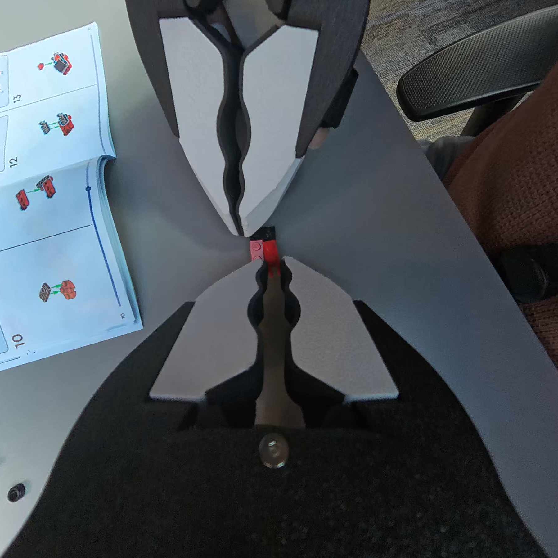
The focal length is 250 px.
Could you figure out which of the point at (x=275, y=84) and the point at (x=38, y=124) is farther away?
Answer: the point at (x=38, y=124)
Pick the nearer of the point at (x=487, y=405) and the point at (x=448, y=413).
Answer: the point at (x=448, y=413)
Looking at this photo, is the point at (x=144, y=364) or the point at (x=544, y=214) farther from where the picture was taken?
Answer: the point at (x=544, y=214)
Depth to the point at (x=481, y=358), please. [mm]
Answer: about 139 mm
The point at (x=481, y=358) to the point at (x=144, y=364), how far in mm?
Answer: about 166 mm
